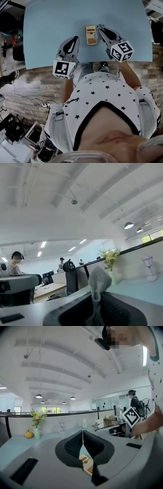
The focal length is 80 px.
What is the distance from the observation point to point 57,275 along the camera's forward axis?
1.899 meters

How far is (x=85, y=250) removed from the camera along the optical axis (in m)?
5.505

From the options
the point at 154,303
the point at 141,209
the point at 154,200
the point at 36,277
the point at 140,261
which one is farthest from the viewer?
the point at 141,209

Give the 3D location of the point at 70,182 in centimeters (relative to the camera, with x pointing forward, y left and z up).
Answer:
(225.2, 40.8, 193.8)

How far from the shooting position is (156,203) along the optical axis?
3469mm

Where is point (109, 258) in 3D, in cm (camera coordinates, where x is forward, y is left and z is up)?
(61.1, -23.0, -11.6)

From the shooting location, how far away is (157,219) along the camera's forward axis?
377.0 centimetres

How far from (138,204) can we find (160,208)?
1.743 metres

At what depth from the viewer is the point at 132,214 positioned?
4514mm

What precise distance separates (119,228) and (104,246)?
2.013 metres

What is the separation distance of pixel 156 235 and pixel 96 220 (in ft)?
13.951

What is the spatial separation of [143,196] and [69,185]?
3799mm

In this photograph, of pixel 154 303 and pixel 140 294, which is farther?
pixel 140 294

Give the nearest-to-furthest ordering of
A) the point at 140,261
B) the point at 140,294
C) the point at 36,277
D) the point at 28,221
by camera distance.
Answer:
the point at 36,277
the point at 140,294
the point at 140,261
the point at 28,221

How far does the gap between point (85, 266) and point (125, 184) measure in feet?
12.511

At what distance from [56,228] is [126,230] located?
193.87 inches

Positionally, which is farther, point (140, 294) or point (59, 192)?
point (59, 192)

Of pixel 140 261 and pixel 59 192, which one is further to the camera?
pixel 59 192

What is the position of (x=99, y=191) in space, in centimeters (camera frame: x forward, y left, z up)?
(305.8, -69.7, 228.5)

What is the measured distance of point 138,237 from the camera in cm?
481.2

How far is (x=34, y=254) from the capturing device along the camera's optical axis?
5.085m

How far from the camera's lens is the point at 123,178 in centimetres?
232.3

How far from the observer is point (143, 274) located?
1.605 ft
